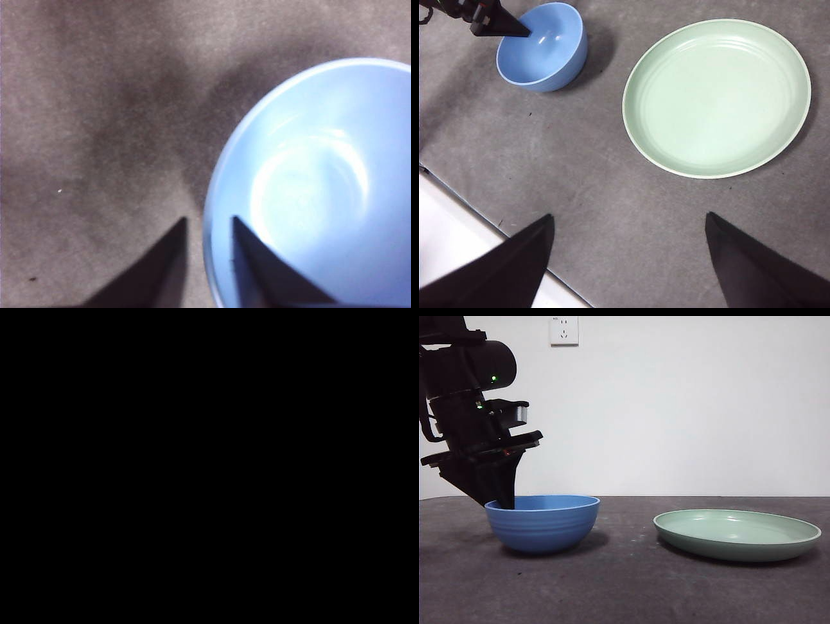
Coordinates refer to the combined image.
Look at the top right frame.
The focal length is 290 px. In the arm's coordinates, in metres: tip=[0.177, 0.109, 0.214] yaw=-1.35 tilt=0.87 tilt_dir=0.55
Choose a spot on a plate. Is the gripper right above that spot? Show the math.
Plate: at (718, 96)
Going straight down, the gripper lands at: (698, 262)
Error right in the picture ≈ 0.041 m
Error up in the picture ≈ 0.180 m
Picture right, in the arm's axes = (cos(yaw), sin(yaw)) = (cos(-1.35), sin(-1.35)) = (0.219, -0.976)
Picture up, in the arm's axes = (-sin(yaw), cos(yaw)) = (0.976, 0.219)
Move = error right · picture right + error up · picture up = 0.041 · (0.219, -0.976) + 0.180 · (0.976, 0.219) = (0.185, -0.001) m
Goal = tip + move = (0.177, 0.109) + (0.185, -0.001) = (0.362, 0.108) m
Distance to move = √(0.185² + (-0.001)²) = 0.185 m
Lined up (within 0.02 m)? 0.185 ≥ 0.02, so no
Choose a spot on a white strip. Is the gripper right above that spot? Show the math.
White strip: at (457, 244)
Going straight down, the gripper lands at: (698, 262)
Error right in the picture ≈ -0.308 m
Error up in the picture ≈ 0.027 m
Picture right, in the arm's axes = (cos(yaw), sin(yaw)) = (cos(-1.35), sin(-1.35)) = (0.219, -0.976)
Picture up, in the arm's axes = (-sin(yaw), cos(yaw)) = (0.976, 0.219)
Move = error right · picture right + error up · picture up = -0.308 · (0.219, -0.976) + 0.027 · (0.976, 0.219) = (-0.041, 0.307) m
Goal = tip + move = (0.177, 0.109) + (-0.041, 0.307) = (0.136, 0.416) m
Distance to move = √((-0.041)² + 0.307²) = 0.310 m
Lined up (within 0.02 m)? 0.310 ≥ 0.02, so no
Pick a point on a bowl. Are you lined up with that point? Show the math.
Bowl: at (543, 45)
Going straight down, the gripper lands at: (698, 262)
Error right in the picture ≈ -0.205 m
Error up in the picture ≈ 0.322 m
Picture right, in the arm's axes = (cos(yaw), sin(yaw)) = (cos(-1.35), sin(-1.35)) = (0.219, -0.976)
Picture up, in the arm's axes = (-sin(yaw), cos(yaw)) = (0.976, 0.219)
Move = error right · picture right + error up · picture up = -0.205 · (0.219, -0.976) + 0.322 · (0.976, 0.219) = (0.269, 0.271) m
Goal = tip + move = (0.177, 0.109) + (0.269, 0.271) = (0.446, 0.380) m
Distance to move = √(0.269² + 0.271²) = 0.382 m
Lined up (within 0.02 m)? 0.382 ≥ 0.02, so no
